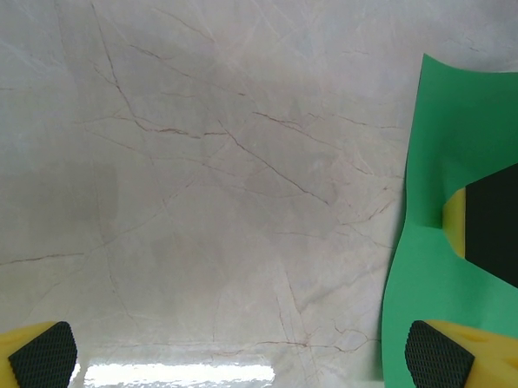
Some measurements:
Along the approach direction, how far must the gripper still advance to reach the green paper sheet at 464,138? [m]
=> 0.13
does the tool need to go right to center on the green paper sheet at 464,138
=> Yes.
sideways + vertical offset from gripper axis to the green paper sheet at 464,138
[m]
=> right: 0.14, then up: 0.02
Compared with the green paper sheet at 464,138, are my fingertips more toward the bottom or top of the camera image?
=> Bottom.
